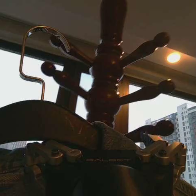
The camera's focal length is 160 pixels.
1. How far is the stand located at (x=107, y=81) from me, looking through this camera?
1.2ft
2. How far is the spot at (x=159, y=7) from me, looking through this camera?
3.3ft
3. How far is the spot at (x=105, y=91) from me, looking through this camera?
1.1ft
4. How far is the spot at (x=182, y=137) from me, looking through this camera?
5.6ft
